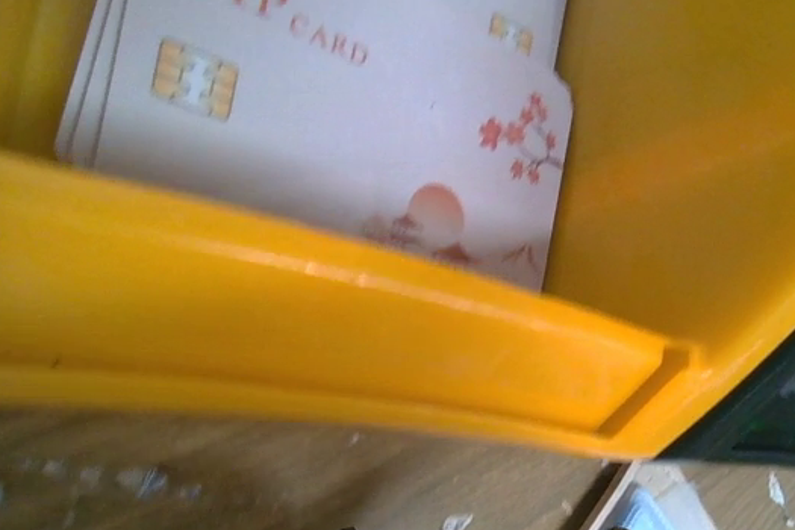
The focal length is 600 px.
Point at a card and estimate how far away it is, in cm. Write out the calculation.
Position in the image: (341, 108)
Opposite edges: (120, 39), (561, 160)
Apparent span = sqrt((561 - 120)**2 + (160 - 39)**2) = 457 px
Actual span ~ 8.4 cm
Depth = focal length * actual span / apparent span = 600 * 8.4 / 457 = 11.0 cm
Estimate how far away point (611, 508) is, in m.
0.15
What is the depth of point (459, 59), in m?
0.12
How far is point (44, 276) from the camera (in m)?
0.06
